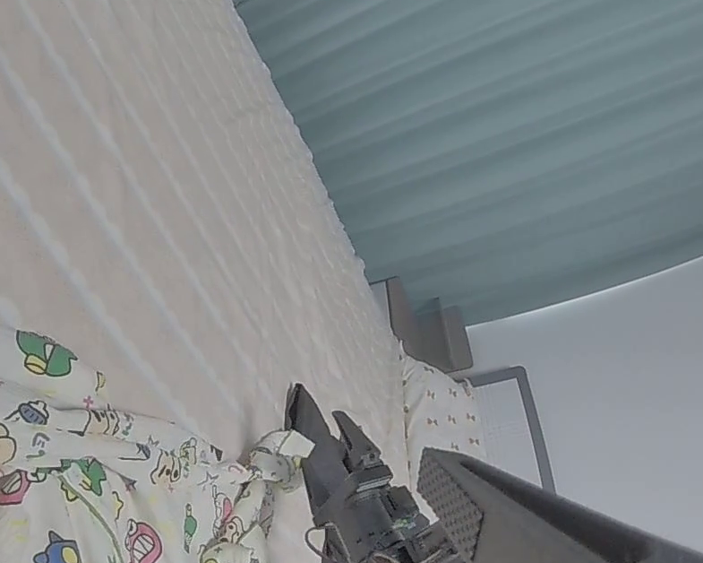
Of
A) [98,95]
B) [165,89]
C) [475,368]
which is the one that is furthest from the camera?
[475,368]

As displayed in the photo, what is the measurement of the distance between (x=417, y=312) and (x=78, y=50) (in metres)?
1.981

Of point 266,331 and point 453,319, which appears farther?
point 453,319

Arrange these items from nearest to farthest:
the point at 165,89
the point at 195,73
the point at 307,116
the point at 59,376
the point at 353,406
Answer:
the point at 59,376 → the point at 165,89 → the point at 195,73 → the point at 353,406 → the point at 307,116

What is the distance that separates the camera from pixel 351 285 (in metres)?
1.348

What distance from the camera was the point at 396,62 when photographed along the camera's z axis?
1407 mm

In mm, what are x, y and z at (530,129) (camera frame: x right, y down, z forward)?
(642, -503, 1592)

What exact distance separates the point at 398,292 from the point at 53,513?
75.62 inches

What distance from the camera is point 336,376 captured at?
0.987m

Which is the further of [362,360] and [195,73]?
[362,360]

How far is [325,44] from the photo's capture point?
134.9 cm

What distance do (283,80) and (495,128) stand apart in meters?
0.743

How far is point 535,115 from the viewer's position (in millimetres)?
1553

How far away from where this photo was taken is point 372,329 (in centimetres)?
145.4

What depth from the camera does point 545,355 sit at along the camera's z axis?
2002mm

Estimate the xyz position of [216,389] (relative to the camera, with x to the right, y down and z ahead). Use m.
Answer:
(-0.153, 0.129, 0.527)

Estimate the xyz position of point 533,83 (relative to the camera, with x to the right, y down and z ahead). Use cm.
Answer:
(62.9, -62.2, 147.8)

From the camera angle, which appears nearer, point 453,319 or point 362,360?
point 362,360

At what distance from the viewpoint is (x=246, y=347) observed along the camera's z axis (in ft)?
2.068

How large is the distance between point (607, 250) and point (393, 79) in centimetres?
121.1

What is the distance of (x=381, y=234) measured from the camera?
1867mm

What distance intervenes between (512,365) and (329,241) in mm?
1187

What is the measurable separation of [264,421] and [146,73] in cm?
50.5
